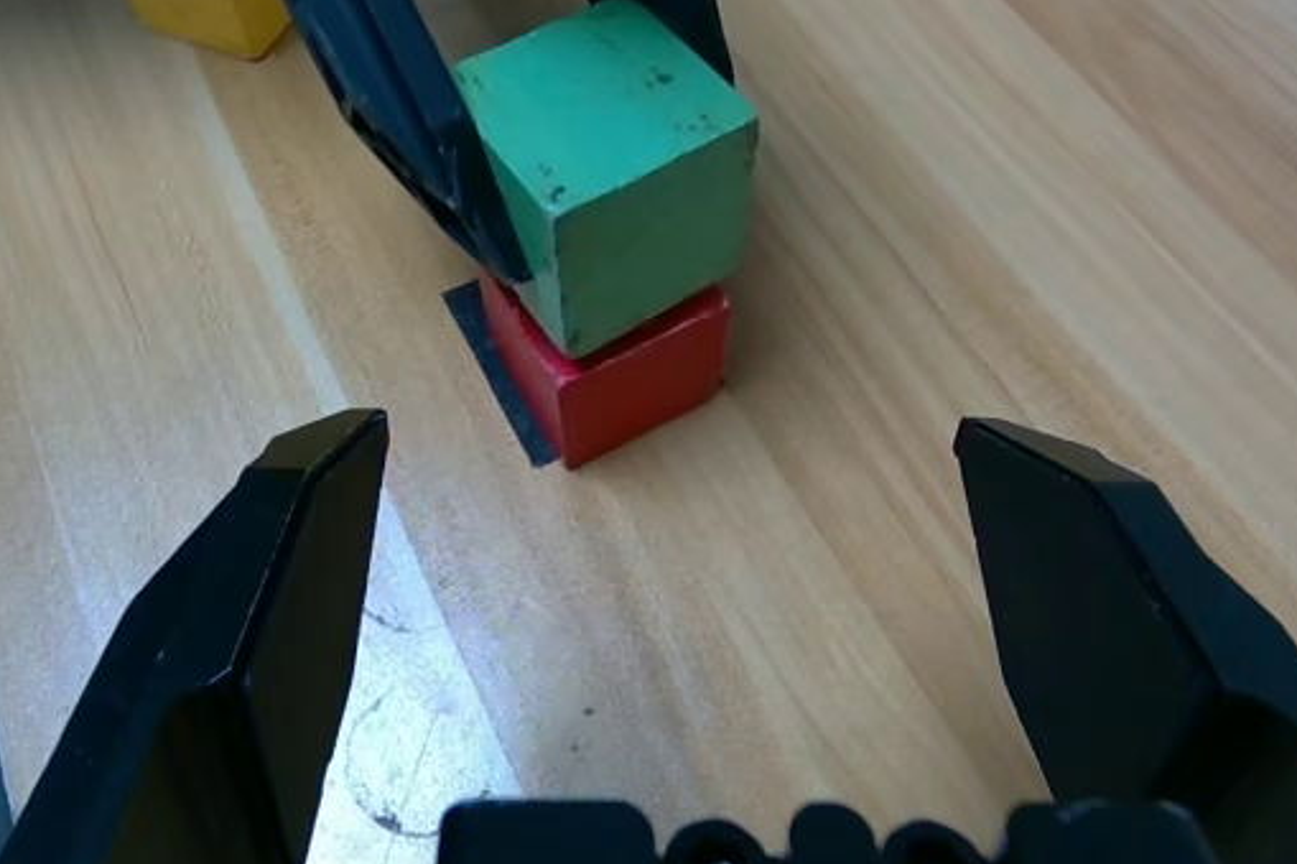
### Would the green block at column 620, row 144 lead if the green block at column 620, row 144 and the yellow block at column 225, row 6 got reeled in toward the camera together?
Yes

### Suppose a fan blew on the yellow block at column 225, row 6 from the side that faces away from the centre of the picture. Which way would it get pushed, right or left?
Right

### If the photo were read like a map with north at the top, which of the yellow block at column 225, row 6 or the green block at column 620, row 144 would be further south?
The green block

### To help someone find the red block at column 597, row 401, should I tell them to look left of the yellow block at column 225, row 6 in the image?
No

